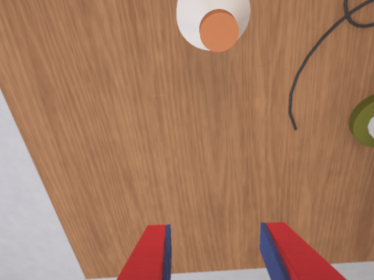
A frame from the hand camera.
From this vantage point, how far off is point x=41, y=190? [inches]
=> Around 58.5in.
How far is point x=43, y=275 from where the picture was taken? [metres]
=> I'd estimate 1.823m.
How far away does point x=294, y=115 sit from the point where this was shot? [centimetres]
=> 53.4cm from the camera.
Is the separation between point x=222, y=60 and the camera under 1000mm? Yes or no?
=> Yes.
